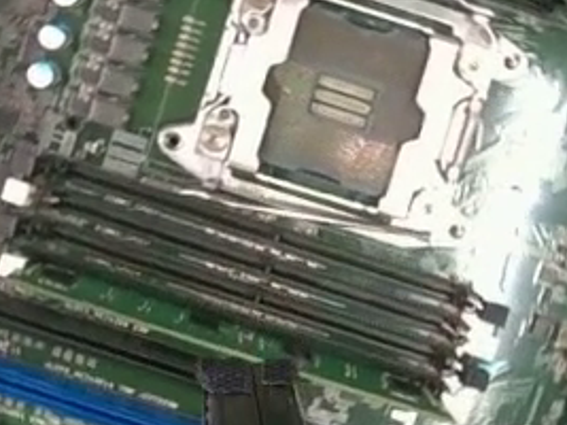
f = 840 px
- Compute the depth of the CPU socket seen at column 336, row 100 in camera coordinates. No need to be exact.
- 0.26 metres.
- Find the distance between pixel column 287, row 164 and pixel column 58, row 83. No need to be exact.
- 0.08 metres.
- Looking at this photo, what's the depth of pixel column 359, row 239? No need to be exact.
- 0.27 metres.
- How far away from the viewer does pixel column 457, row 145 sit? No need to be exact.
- 0.27 metres.
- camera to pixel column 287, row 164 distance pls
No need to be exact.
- 0.26 metres.
